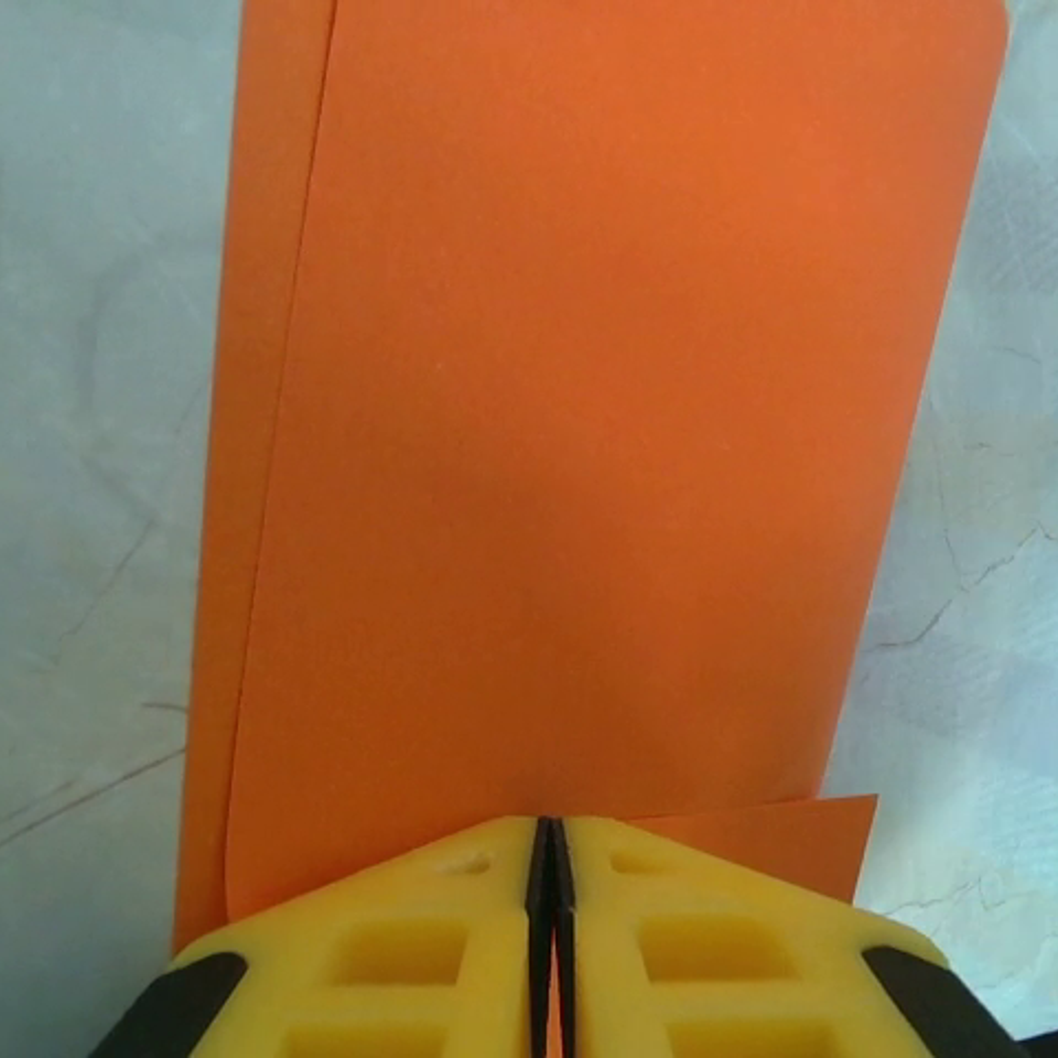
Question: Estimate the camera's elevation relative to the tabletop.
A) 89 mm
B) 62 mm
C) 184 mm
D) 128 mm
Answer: B) 62 mm

